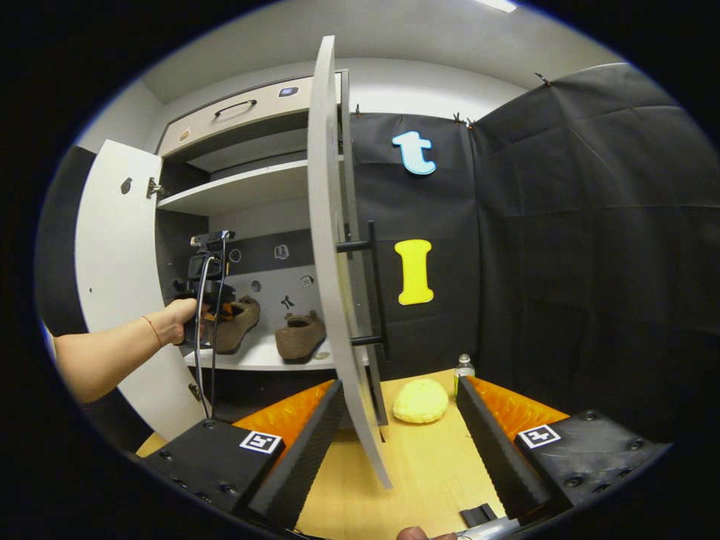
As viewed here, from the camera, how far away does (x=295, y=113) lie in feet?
1.354

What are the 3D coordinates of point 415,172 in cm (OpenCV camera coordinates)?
(24.7, -53.0, 103.3)

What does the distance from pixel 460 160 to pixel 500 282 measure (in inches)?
29.41

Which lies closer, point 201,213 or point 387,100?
point 201,213

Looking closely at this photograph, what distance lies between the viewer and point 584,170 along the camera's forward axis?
1.437 feet

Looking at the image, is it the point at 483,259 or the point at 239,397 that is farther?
the point at 483,259

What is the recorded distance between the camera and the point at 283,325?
0.768 metres

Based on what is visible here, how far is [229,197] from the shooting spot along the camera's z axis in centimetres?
56.0

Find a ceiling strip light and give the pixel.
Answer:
(497, 4)

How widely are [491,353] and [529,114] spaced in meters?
1.322

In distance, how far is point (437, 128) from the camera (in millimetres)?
1054

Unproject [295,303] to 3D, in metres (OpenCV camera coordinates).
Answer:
(-0.215, 0.122, 0.763)

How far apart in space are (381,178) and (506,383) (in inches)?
51.55

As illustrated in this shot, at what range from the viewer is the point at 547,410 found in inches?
2.55

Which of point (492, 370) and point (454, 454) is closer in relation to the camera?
point (454, 454)

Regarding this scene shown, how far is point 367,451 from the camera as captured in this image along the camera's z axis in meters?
0.210

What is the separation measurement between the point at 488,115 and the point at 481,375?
162.2cm

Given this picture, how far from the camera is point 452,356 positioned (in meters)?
1.132
